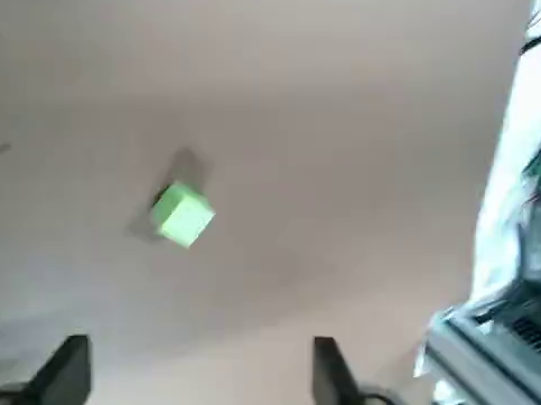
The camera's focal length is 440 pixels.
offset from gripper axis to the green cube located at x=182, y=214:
left: 14mm, then up: 41mm
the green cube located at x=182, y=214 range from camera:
206mm
